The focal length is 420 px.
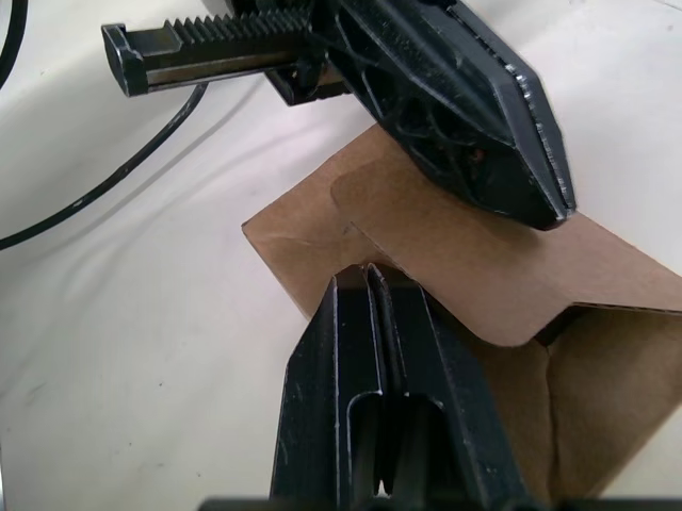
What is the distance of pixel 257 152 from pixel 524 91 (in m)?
0.163

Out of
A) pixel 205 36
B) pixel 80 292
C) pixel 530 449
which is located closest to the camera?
pixel 530 449

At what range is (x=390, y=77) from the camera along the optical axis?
9.7cm

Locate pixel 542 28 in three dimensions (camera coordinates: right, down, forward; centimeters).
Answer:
(10.3, -11.6, 21.1)

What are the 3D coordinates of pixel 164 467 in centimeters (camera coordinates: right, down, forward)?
(-6.6, 8.0, 15.3)

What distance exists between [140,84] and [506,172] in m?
0.092

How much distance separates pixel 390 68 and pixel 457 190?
3.2 centimetres

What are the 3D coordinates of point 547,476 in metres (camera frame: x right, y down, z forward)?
(0.038, 0.042, 0.077)

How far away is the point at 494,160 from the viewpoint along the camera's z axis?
8.9 centimetres

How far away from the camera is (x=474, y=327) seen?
3.18 inches

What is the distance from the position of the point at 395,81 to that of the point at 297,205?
0.148 feet

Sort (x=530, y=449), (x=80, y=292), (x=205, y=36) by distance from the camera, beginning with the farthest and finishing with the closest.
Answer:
(x=80, y=292) > (x=205, y=36) > (x=530, y=449)

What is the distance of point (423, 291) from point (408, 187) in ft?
0.117

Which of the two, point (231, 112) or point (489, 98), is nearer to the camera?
point (489, 98)

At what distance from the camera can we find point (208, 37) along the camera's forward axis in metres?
0.107

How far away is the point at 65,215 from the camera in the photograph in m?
0.238

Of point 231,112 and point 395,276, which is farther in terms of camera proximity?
point 231,112

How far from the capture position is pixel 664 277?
0.285ft

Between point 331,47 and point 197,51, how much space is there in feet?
0.114

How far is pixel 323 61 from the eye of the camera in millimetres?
116

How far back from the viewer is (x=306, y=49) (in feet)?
0.381

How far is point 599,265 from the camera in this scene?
8.9 centimetres

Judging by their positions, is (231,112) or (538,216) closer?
(538,216)
